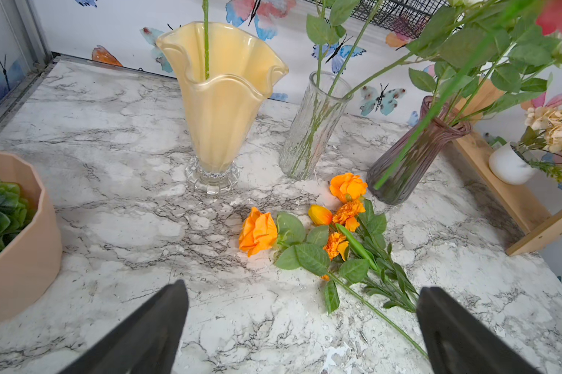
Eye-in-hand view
> If this image were a map with north pointing down, which of the yellow ruffled vase or the orange rose at column 259, row 234 would lie further north?
A. the orange rose B. the yellow ruffled vase
A.
> Suppose the image is rotated 180 degrees. Which of the yellow ruffled vase or the orange rose at column 259, row 234 would end up nearer the top edge?
A. the orange rose B. the yellow ruffled vase
A.
> If a wipe transition reveals the image starting from the left edge, is the gripper revealed after or before the orange rose at column 259, row 234?
A. after B. before
A.
